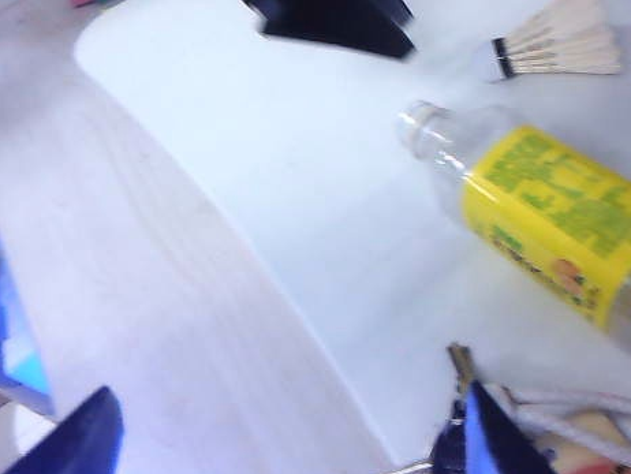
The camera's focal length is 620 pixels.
To be level with the bottle at column 566, row 213, the gripper must still advance 15.6 cm.
The keys at column 452, row 447 sits 18.9 cm from the gripper's fingertips.
Measured left/right from the fingertips, the bottle at column 566, row 213 sits 9.8 cm to the right.
